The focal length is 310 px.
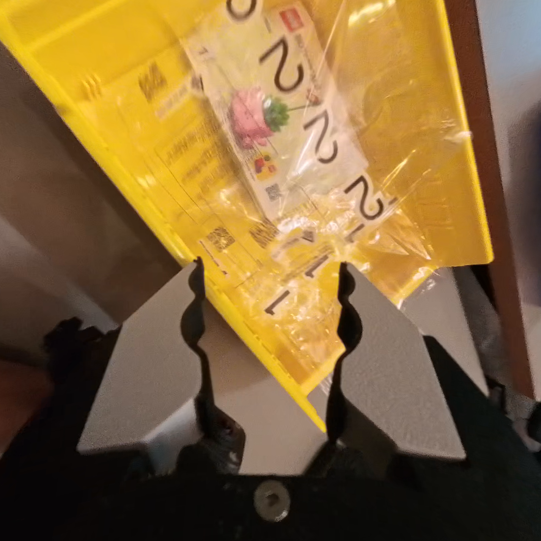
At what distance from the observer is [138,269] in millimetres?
241

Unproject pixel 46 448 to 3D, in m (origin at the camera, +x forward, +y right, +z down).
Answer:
(0.059, -0.044, 0.036)

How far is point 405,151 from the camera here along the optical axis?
26.0cm

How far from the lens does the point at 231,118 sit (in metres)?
0.232

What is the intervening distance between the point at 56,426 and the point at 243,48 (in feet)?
0.835

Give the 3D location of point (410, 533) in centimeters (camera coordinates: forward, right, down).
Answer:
(4.3, 2.1, 4.0)

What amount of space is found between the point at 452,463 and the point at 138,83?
0.256 m

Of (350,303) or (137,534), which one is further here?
(350,303)

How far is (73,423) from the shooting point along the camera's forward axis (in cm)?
6.4

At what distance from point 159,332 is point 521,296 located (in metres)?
0.467

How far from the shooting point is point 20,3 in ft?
0.366

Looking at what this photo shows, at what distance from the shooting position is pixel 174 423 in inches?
2.53

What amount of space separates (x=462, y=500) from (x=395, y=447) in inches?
0.50

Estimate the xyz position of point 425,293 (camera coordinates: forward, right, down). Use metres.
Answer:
(0.402, 0.207, 0.033)

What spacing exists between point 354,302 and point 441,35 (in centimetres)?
19.7

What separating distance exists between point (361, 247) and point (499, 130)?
0.552 ft

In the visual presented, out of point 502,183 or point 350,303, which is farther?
point 502,183

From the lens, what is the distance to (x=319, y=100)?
25.4 cm

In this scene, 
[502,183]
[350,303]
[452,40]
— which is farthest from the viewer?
[502,183]

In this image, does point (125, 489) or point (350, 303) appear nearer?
point (125, 489)

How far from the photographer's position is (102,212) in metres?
0.223

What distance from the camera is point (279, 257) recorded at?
26.6 cm

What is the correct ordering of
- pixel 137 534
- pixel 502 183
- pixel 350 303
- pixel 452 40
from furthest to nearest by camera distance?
pixel 502 183 > pixel 452 40 > pixel 350 303 > pixel 137 534
